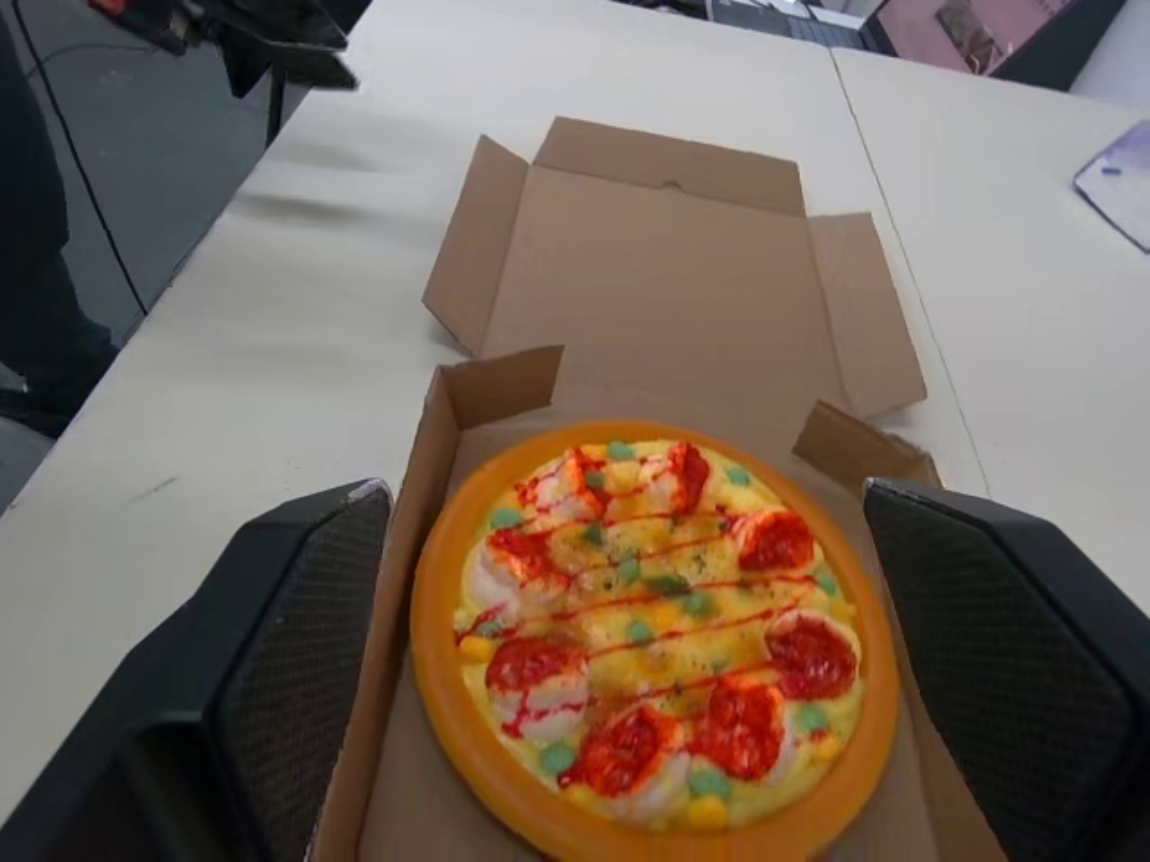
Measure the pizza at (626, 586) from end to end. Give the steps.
True size ≈ 14.0 cm
Edge pixels: (555, 458), (756, 819)
Apparent size = √((756 − 555)² + (819 − 458)²) = 413 px
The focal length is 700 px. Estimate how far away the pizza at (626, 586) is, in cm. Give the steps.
Distance from the camera = focal length × true size / apparent size = 700 × 14.0 / 413 = 23.7 cm
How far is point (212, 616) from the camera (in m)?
0.063
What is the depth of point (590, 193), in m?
0.419
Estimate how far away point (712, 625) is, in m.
0.239
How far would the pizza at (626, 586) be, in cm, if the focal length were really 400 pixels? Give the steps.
Distance from the camera = focal length × true size / apparent size = 400 × 14.0 / 413 = 13.6 cm
